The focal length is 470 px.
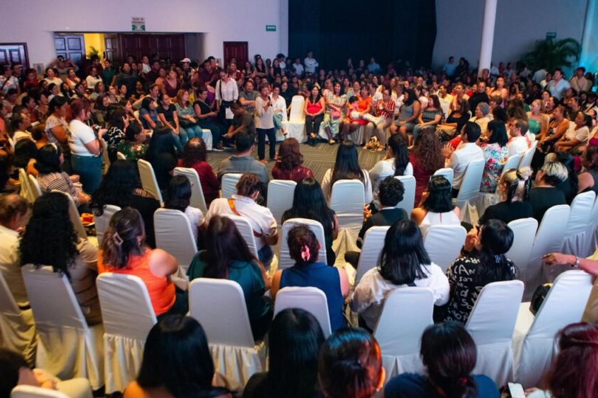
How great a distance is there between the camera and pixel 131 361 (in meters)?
2.87

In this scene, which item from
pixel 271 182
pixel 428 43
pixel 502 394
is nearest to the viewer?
pixel 502 394

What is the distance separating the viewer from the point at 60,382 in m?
2.47

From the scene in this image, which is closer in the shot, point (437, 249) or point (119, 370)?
point (119, 370)

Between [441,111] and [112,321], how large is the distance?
7503mm

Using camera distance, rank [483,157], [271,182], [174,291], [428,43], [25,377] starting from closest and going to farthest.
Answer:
[25,377] → [174,291] → [271,182] → [483,157] → [428,43]

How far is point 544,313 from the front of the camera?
273 cm

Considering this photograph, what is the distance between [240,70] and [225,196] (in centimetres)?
984

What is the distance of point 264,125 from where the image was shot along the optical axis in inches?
338

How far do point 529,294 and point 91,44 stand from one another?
12.9 meters

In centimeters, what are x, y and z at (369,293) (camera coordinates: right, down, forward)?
(41, 54, 274)

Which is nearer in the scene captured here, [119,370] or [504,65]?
[119,370]

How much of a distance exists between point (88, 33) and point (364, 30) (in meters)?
9.69

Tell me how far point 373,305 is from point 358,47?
1596cm

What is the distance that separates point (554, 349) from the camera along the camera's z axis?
2789 mm

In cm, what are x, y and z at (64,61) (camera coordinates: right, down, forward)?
(-540, -318, 1096)

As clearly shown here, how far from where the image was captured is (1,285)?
2873mm

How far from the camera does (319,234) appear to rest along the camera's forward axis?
128 inches

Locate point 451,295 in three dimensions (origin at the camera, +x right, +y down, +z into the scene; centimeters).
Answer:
(92, 58, 284)

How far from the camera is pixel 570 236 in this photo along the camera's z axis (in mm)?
4349

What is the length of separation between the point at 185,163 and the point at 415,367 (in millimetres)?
3265

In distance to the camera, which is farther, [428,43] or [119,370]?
[428,43]

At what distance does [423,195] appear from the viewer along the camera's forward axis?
5.03 m
